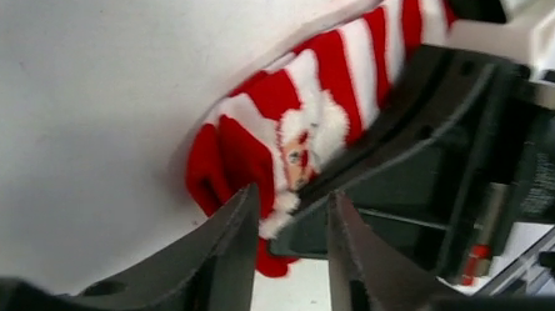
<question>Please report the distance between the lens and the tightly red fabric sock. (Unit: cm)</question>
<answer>20.1 cm</answer>
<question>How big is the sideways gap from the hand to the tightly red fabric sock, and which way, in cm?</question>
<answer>Right by 0.1 cm</answer>
